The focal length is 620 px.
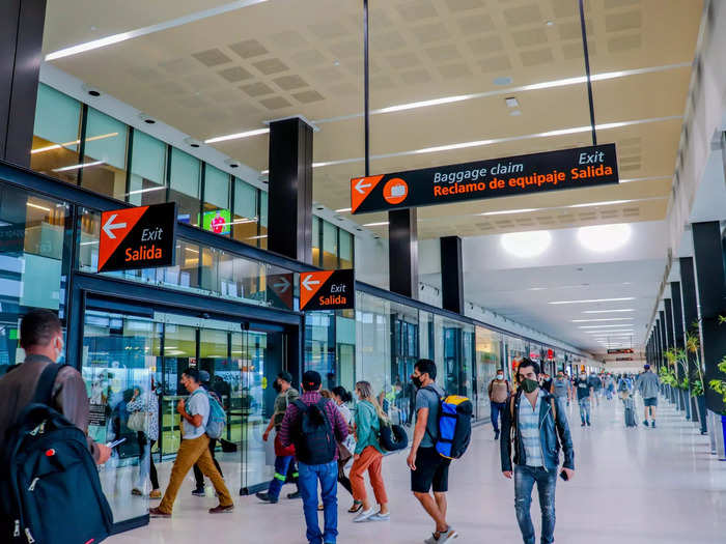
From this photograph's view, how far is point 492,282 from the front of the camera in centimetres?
1961

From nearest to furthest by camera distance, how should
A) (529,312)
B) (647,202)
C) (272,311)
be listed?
1. (272,311)
2. (647,202)
3. (529,312)

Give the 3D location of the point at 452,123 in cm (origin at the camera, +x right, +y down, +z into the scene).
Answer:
(146, -242, 1005)

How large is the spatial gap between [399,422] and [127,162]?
7663 mm

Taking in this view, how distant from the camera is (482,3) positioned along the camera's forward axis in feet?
22.3

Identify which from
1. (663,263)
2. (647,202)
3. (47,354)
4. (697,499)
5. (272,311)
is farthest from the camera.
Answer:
(663,263)

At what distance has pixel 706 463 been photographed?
9.65 meters

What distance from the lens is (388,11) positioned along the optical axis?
6.88m

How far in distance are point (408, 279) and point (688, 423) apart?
30.4ft

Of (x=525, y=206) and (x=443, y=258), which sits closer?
(x=525, y=206)

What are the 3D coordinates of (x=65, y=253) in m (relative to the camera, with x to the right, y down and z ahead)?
(-2.64, -0.17, 5.48)

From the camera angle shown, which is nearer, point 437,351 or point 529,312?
point 437,351

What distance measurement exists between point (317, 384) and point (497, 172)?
8.93 ft

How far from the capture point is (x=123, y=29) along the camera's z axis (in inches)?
286

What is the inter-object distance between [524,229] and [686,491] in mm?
10155

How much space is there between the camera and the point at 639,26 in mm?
7270

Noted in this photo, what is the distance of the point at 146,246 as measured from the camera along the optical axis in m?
5.46

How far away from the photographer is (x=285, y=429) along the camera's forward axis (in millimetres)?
5074

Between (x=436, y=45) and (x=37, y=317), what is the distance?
637cm

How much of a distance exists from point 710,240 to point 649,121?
2.75m

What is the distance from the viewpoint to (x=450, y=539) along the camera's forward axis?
18.0 ft

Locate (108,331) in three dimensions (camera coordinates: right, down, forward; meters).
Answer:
(-2.50, 0.58, 6.04)
